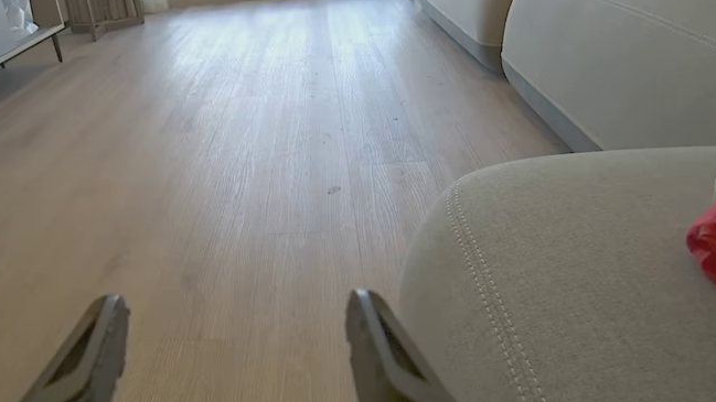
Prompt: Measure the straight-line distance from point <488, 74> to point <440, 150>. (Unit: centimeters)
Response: Approx. 58.9cm

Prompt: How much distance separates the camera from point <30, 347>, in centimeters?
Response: Approx. 76.0cm

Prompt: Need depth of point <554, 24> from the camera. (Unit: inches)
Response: Approx. 50.5in

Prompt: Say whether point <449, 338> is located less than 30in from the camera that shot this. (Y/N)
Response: Y

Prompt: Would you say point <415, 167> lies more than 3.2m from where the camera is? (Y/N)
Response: N

